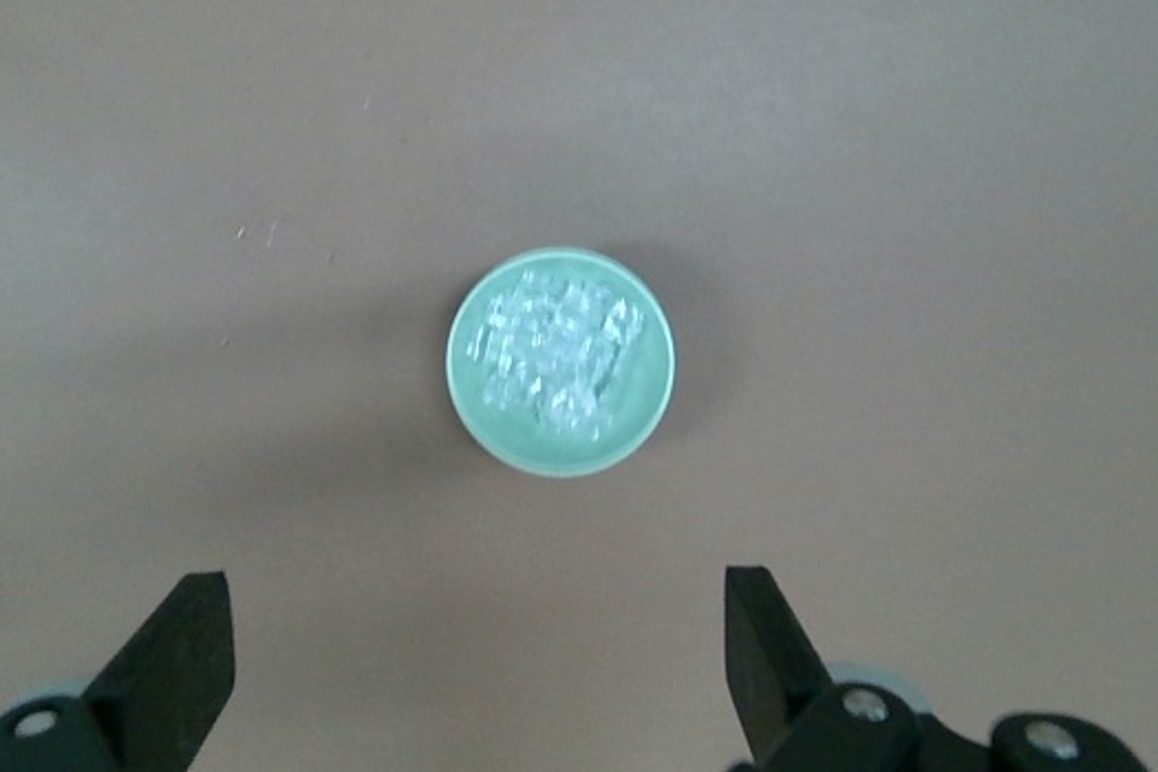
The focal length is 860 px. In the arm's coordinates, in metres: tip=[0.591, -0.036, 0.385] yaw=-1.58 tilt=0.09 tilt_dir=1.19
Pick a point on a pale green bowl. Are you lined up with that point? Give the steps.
Pale green bowl: pixel (545, 453)
Going straight down, the gripper lands at: (559, 320)
Error right in the picture: about -0.009 m
Error up in the picture: about -0.082 m
Picture right, in the arm's axes = (cos(yaw), sin(yaw)) = (cos(-1.58), sin(-1.58)) = (-0.009, -1.000)
Picture up, in the arm's axes = (-sin(yaw), cos(yaw)) = (1.000, -0.009)
Move = error right * picture right + error up * picture up = -0.009 * (-0.009, -1.000) + (-0.082) * (1.000, -0.009) = (-0.082, 0.010) m
Target = tip + move = (0.591, -0.036) + (-0.082, 0.010) = (0.509, -0.026) m
Length of the move = sqrt((-0.082)^2 + 0.010^2) = 0.083 m
Lined up (within 0.02 m)? 0.083 >= 0.02, so no
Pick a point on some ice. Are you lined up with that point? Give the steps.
Ice: pixel (556, 338)
Going straight down, the gripper lands at: (559, 320)
Error right in the picture: about -0.002 m
Error up in the picture: about -0.011 m
Picture right, in the arm's axes = (cos(yaw), sin(yaw)) = (cos(-1.58), sin(-1.58)) = (-0.009, -1.000)
Picture up, in the arm's axes = (-sin(yaw), cos(yaw)) = (1.000, -0.009)
Move = error right * picture right + error up * picture up = -0.002 * (-0.009, -1.000) + (-0.011) * (1.000, -0.009) = (-0.011, 0.002) m
Target = tip + move = (0.591, -0.036) + (-0.011, 0.002) = (0.580, -0.034) m
Length of the move = sqrt((-0.011)^2 + 0.002^2) = 0.011 m
Lined up (within 0.02 m)? 0.011 < 0.02, so yes
